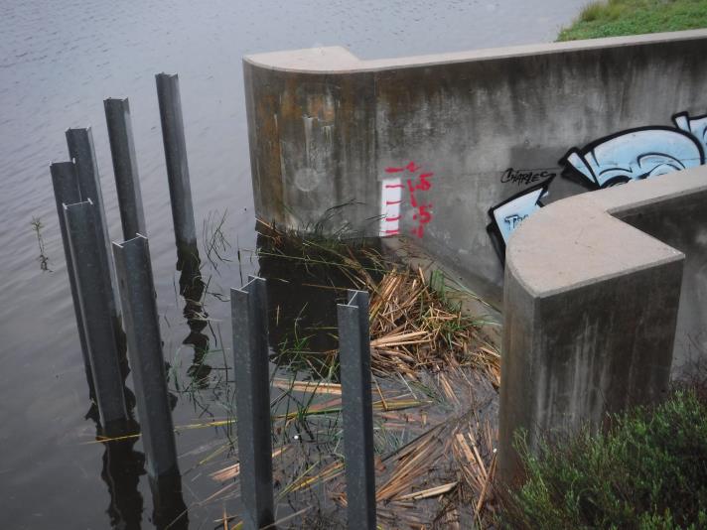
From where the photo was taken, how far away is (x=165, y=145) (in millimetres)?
9197

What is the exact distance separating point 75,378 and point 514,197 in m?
5.30

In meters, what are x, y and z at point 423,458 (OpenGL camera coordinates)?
(0.51, -1.40, -5.75)

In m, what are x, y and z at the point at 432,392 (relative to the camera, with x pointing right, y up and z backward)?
(0.65, -1.06, -6.57)

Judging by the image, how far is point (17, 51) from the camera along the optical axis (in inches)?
669

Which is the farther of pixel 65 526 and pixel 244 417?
pixel 65 526

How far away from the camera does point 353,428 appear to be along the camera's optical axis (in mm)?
4352

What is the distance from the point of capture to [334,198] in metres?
9.11

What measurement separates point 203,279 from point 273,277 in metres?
0.87

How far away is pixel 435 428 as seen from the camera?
239 inches

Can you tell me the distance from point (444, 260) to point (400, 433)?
375 cm

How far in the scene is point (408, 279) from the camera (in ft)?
27.8

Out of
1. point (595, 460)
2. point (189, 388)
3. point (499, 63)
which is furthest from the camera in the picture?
point (499, 63)

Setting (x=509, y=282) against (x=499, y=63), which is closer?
(x=509, y=282)

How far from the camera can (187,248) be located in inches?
384

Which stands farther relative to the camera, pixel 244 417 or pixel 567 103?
pixel 567 103

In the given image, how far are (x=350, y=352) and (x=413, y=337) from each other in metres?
3.20

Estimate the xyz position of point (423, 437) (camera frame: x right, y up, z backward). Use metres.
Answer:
(0.53, -1.30, -6.00)

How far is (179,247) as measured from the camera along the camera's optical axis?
9.75 meters

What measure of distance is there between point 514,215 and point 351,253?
2.08 m

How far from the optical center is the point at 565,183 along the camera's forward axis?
9.57 m

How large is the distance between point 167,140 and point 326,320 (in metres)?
2.89

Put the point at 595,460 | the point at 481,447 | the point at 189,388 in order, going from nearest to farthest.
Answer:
the point at 595,460, the point at 481,447, the point at 189,388
